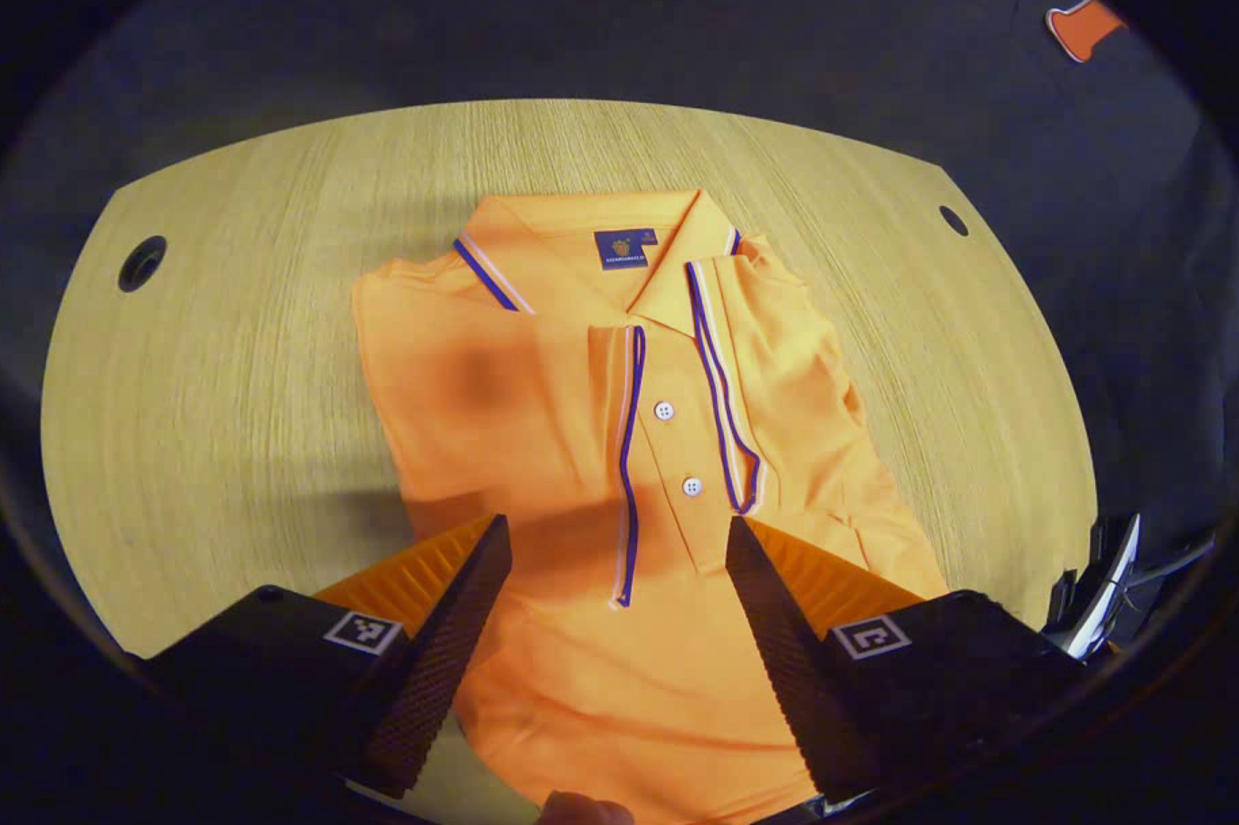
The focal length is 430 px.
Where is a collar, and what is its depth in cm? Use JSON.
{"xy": [549, 290], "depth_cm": 23.3}
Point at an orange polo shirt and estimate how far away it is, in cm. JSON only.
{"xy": [616, 398], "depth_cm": 21.5}
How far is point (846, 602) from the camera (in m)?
0.082
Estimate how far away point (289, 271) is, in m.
0.212
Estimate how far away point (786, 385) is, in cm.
22.8
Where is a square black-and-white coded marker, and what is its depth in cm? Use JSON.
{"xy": [363, 631], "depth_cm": 6.0}
